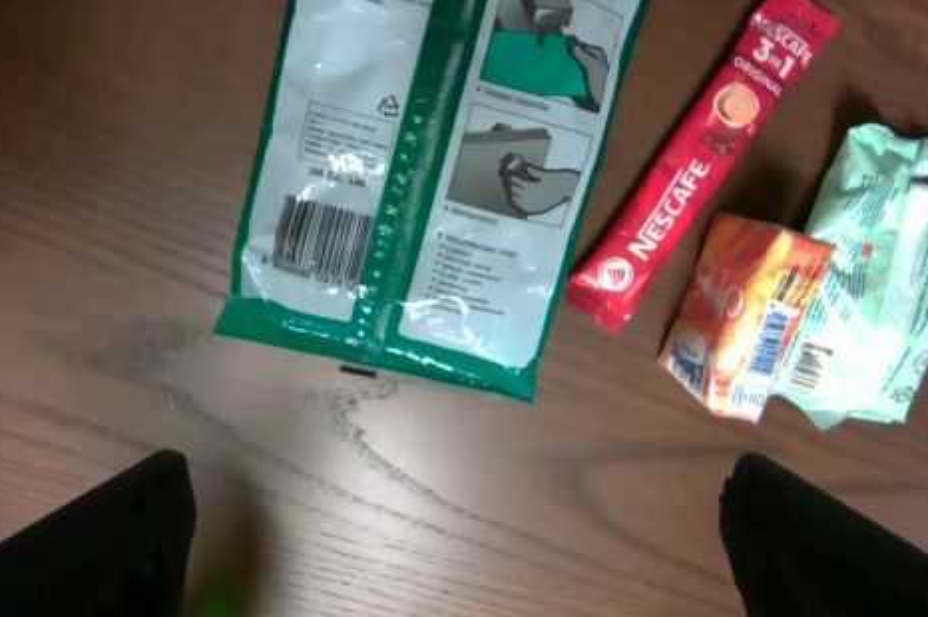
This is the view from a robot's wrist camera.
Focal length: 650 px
Question: If the green packet near [911, 209] were moved to the opposite side of the gripper, would it then be to the left of the gripper from the camera's view?
Answer: Yes.

Question: In a per-half count of items, which half's total, left or right, does the green packet near [911, 209] not add to?
Answer: Left.

